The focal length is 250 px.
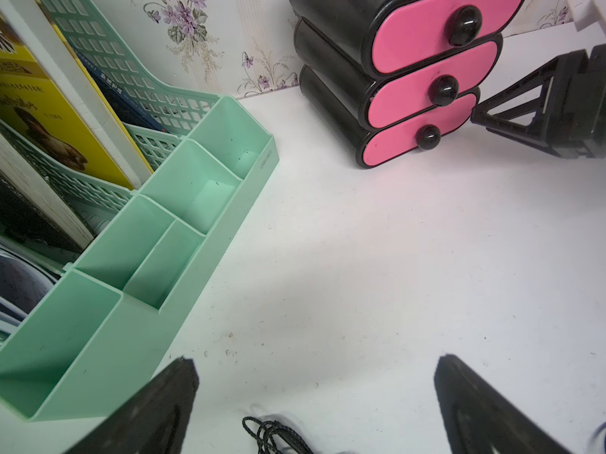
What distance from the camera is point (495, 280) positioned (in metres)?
0.255

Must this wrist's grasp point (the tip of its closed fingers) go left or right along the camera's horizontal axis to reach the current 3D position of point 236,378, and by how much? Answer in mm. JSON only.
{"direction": "left", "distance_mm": 67}

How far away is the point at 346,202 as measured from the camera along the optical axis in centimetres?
33.0

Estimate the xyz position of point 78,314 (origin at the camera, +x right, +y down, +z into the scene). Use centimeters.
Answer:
(-19.4, 7.1, 23.4)

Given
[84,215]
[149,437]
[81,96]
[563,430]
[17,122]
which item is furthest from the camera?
[84,215]

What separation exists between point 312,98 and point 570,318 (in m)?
0.399

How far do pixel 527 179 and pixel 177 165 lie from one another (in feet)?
1.399

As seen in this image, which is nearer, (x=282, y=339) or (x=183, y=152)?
(x=282, y=339)

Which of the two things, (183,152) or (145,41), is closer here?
(183,152)

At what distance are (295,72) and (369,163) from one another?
281 millimetres

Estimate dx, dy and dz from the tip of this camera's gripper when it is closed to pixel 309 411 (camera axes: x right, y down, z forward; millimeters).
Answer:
(1, 101, 128)

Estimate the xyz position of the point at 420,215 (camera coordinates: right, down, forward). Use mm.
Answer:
(144, -13, 305)

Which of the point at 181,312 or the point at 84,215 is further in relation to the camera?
the point at 84,215

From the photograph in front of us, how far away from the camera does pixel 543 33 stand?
0.484m

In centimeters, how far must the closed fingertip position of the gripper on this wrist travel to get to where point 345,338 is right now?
16.7

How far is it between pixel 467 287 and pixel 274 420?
8.72 inches

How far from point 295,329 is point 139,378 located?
0.473 feet

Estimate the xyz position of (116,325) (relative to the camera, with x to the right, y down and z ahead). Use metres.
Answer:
(-0.142, 0.071, 0.204)

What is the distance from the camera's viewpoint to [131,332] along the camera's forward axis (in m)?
0.218

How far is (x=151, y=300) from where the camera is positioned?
264 millimetres

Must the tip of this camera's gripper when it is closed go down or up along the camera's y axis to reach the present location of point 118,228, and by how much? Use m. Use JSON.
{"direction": "up", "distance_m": 0.048}

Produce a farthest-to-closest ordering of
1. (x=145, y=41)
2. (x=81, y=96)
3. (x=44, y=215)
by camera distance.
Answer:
(x=145, y=41), (x=44, y=215), (x=81, y=96)

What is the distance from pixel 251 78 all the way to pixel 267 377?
479 millimetres

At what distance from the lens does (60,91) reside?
25.4 cm

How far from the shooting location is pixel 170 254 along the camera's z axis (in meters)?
0.273

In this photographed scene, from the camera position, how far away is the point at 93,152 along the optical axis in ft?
1.025

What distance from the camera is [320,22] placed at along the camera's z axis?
27.5cm
